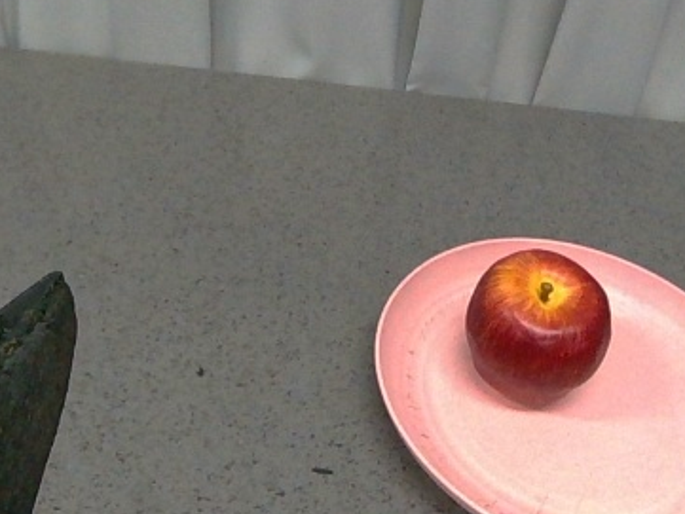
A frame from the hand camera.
Right or left: which way to slide the gripper toward the apple? right
Right or left: which way to slide the gripper toward the plate @ (621, 475)? right
fingertips to the plate @ (621, 475), forward component along the tool axis only? No need to be exact. about 19 centimetres
